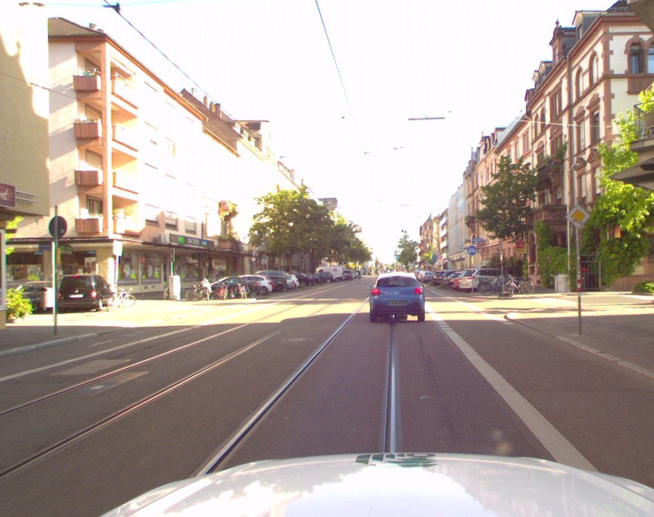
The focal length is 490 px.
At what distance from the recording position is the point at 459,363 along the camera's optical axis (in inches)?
300

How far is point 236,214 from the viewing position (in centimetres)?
5250

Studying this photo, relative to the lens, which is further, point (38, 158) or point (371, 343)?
point (38, 158)

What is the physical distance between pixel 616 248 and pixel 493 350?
72.0 feet

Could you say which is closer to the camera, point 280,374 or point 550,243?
point 280,374

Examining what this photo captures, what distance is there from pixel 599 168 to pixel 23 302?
30217 mm

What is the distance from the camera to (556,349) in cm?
870

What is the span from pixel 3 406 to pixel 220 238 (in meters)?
44.0

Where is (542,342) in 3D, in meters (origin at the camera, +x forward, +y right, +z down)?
(9.60, 4.52, 1.74)

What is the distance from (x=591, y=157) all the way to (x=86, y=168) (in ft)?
103

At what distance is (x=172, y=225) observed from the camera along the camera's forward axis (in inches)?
1650

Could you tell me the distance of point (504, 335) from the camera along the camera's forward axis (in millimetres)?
10878

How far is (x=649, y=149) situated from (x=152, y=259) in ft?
109

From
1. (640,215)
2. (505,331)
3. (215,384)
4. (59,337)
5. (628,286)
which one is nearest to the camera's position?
(215,384)

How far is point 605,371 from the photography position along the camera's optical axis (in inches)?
267

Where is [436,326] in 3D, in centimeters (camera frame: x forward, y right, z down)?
(1293, 306, 183)

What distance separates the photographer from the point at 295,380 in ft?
23.7

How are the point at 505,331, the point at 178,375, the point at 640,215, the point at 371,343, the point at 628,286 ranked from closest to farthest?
the point at 178,375 → the point at 371,343 → the point at 505,331 → the point at 640,215 → the point at 628,286

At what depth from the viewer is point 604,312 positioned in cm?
1478

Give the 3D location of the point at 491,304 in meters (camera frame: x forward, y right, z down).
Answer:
(20.30, 7.20, 1.96)

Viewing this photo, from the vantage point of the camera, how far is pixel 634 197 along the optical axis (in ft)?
85.3

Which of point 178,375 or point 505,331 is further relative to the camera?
point 505,331

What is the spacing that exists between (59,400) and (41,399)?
28cm
